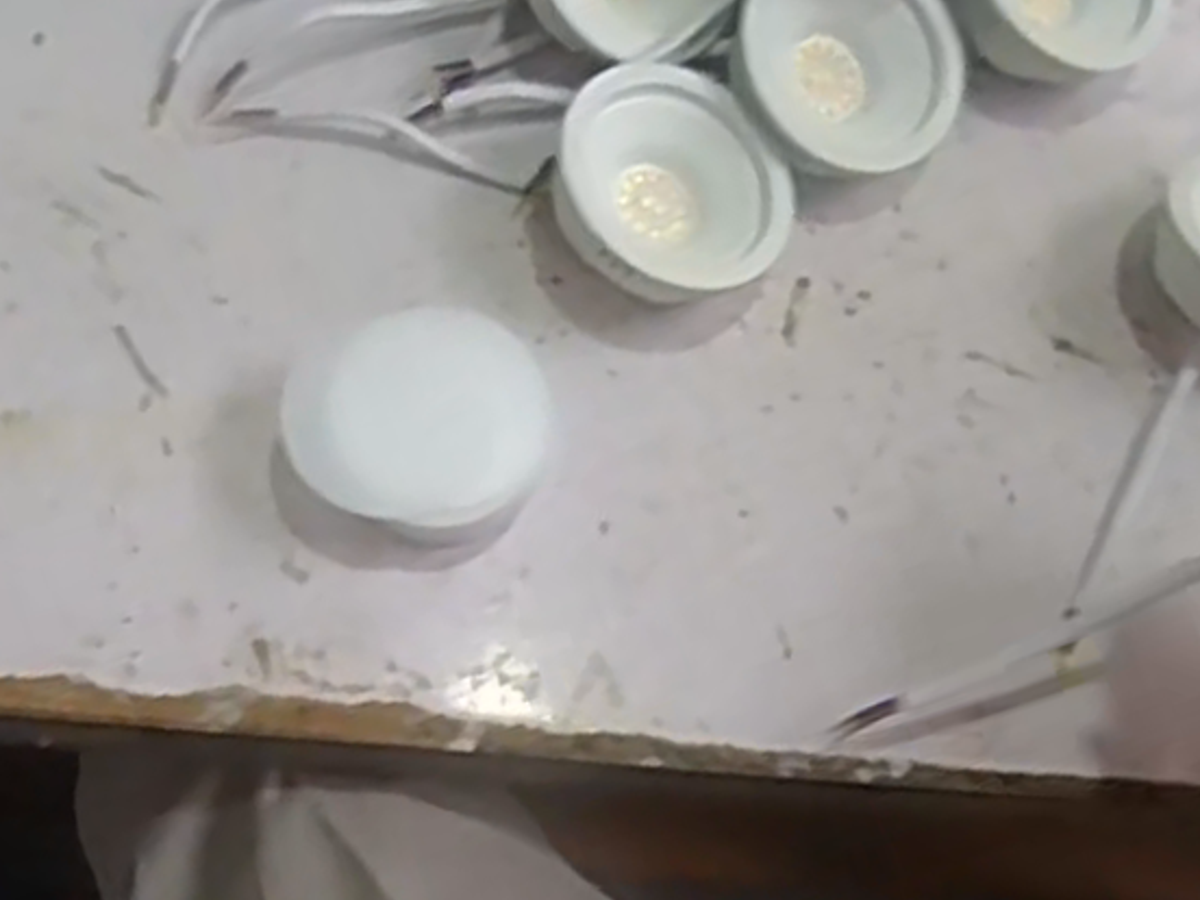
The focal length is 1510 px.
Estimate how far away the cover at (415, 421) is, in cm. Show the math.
Edge pixels: (279, 421), (553, 421)
True size ≈ 7.8 cm
Size in pixels = 553 − 279 = 274 px
Distance = focal length × true size / size in pixels = 1510 × 7.8 / 274 = 43.0 cm
